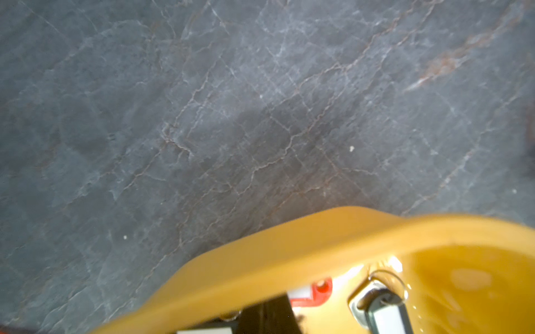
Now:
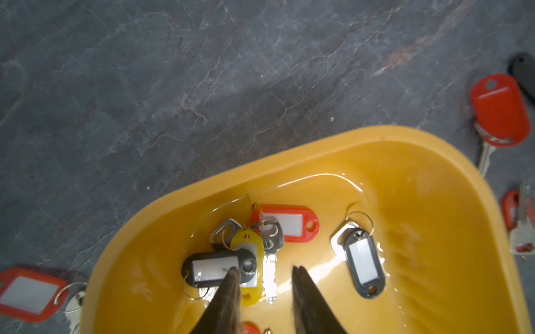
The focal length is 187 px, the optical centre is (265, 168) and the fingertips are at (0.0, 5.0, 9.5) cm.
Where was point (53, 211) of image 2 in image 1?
[18, 264]
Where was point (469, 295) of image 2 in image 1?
out of view
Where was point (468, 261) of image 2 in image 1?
out of view
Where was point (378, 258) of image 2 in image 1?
[412, 330]
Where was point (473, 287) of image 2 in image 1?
out of view
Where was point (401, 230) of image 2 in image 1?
[443, 301]
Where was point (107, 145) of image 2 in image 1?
[76, 186]
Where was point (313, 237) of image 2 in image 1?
[326, 298]
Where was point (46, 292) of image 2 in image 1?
out of view
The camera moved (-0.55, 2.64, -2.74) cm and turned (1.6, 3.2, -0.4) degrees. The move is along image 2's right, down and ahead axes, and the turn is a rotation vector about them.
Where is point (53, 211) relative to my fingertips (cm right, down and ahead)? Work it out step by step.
In image 1: (18, 264)
Lens distortion: small
With the camera's turn undone = (18, 264) rotated by (-1.6, -3.2, 0.4) degrees = (-18, 277)
Shift in x = -18 - 53 = -71 px
Pixels from centre = -18 - 265 = -283 px
Depth = (focal length × move right - pixels from centre × move ahead) / shift = (187 × (-0.55) - (-283) × (-2.74)) / (-71) = (-102.85 - 775.42) / (-71) = -878.27 / (-71) = 12.4 cm
Right of the camera ≈ -14.1 cm
Down from the camera ≈ 2.7 cm
From the fingertips = (right, down, depth) - fingertips = (-14.1, 2.7, 12.4) - (0.0, 5.0, 9.5) = (-14.1, -2.3, 2.9) cm
Would the fingertips close on that exact spot? no
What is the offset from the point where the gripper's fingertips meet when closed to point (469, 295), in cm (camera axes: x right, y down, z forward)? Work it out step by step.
In image 1: out of view, so can't triangulate
Depth by eye ≈ 9.4 cm
Right of the camera ≈ 10.3 cm
Down from the camera ≈ 6.0 cm
From the fingertips = (right, down, depth) - fingertips = (10.3, 6.0, 9.4) - (0.0, 5.0, 9.5) = (10.3, 1.0, -0.1) cm
Would the fingertips close on that exact spot? no
